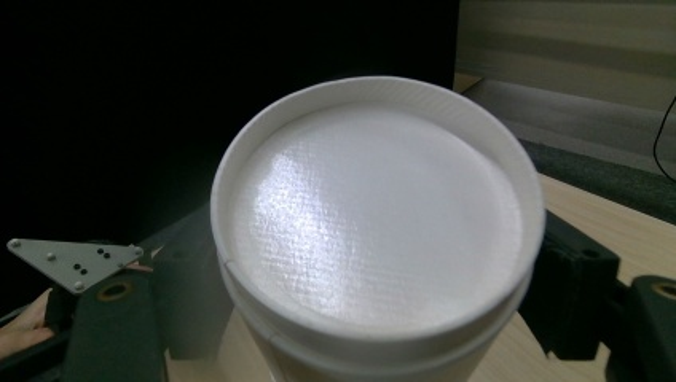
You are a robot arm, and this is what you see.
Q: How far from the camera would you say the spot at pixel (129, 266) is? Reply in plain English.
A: The camera sees the spot at pixel (129, 266) at a depth of 324mm.
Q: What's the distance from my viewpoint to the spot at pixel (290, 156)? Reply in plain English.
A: The distance between the lens and the spot at pixel (290, 156) is 82mm.
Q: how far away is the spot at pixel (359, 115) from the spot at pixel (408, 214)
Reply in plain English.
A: A straight line from the spot at pixel (408, 214) to the spot at pixel (359, 115) would be 30mm long.
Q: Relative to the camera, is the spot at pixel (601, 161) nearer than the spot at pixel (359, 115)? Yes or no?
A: no
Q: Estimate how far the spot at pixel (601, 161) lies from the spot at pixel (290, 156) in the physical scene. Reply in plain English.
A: Measured point to point, the spot at pixel (290, 156) and the spot at pixel (601, 161) are 1888mm apart.
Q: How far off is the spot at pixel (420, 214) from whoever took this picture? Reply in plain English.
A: In this image, the depth of the spot at pixel (420, 214) is roughly 72mm.
